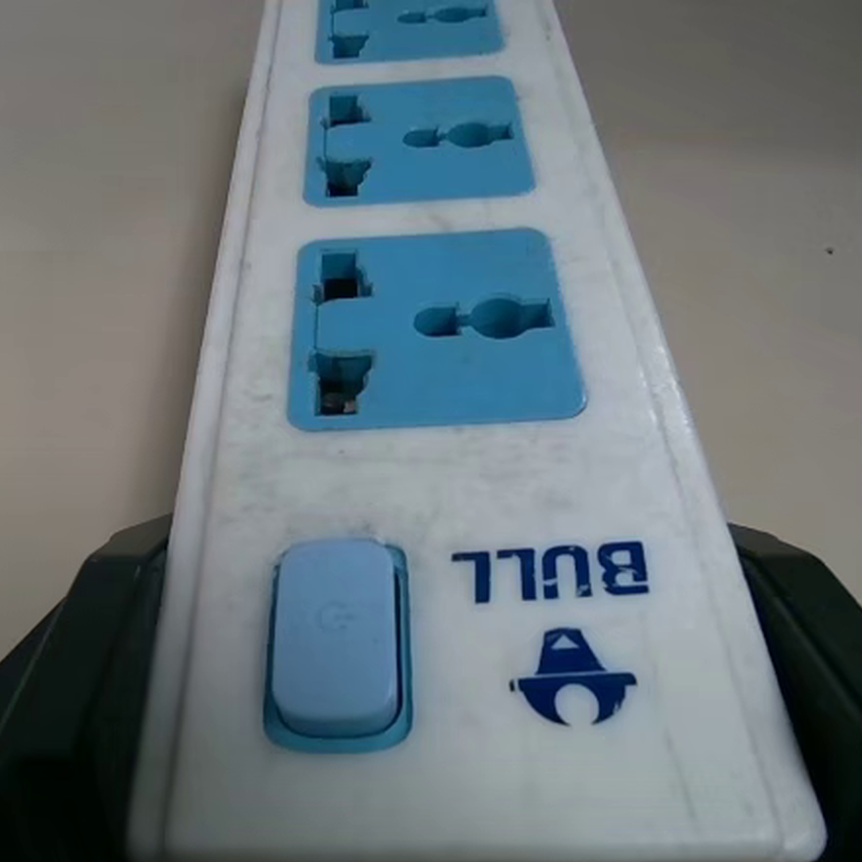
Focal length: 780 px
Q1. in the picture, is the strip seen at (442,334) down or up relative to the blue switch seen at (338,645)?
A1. Up

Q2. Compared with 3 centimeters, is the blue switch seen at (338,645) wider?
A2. No

